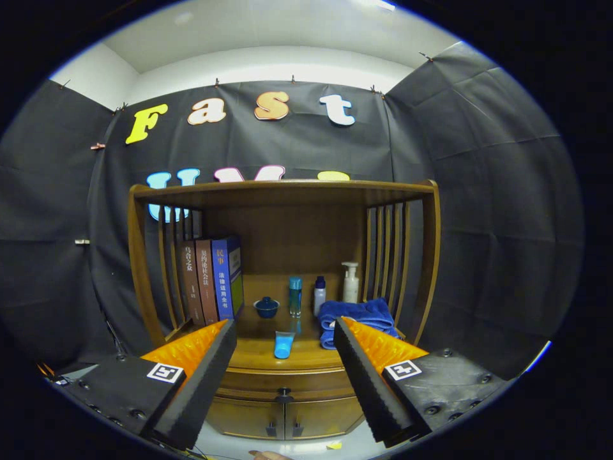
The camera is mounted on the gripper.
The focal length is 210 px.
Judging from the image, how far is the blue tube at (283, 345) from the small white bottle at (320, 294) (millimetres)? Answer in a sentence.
The segment joining the blue tube at (283, 345) and the small white bottle at (320, 294) has a length of 198 millimetres.
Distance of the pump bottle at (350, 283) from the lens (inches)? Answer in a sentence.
The pump bottle at (350, 283) has a depth from the camera of 22.3 inches.
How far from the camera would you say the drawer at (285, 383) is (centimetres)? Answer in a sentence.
Looking through the camera, the drawer at (285, 383) is about 27.8 centimetres away.
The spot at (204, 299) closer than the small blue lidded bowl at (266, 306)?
Yes
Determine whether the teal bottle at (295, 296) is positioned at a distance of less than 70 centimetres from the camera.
Yes
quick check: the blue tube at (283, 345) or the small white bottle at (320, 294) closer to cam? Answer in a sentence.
Checking the blue tube at (283, 345) against the small white bottle at (320, 294), the one with less depth is the blue tube.
